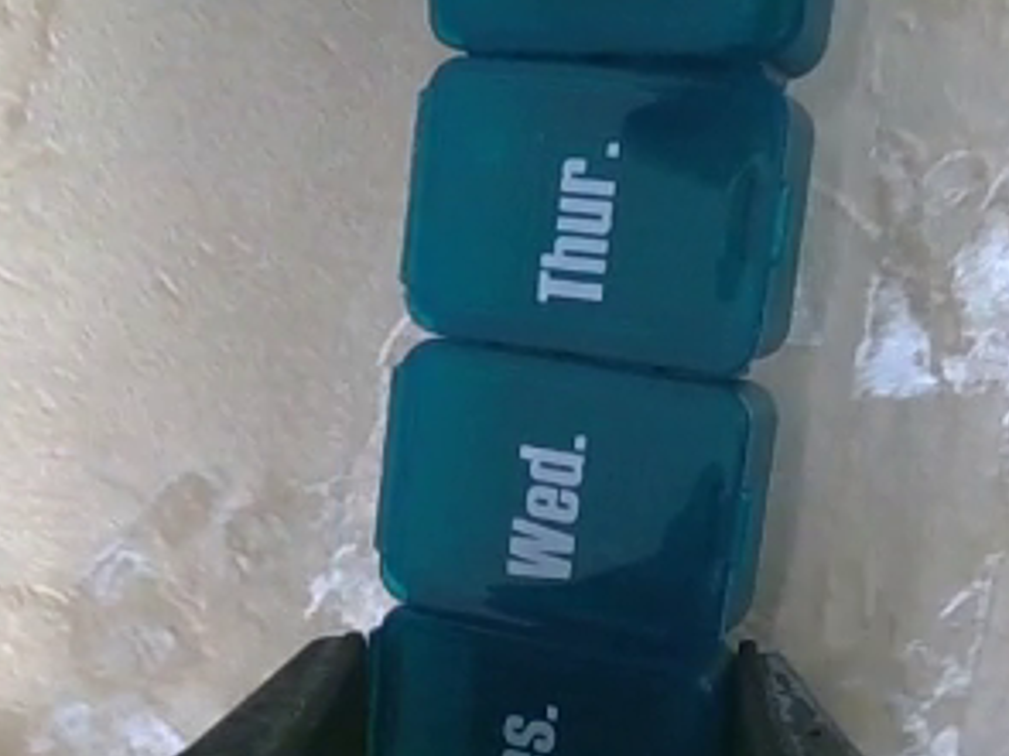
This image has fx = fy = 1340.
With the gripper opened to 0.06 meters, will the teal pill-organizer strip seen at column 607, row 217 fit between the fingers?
Yes

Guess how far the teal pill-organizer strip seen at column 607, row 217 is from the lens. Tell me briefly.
Somewhere near 0.130 meters.

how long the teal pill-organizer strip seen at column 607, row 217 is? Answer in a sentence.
I'd guess 0.040 meters.

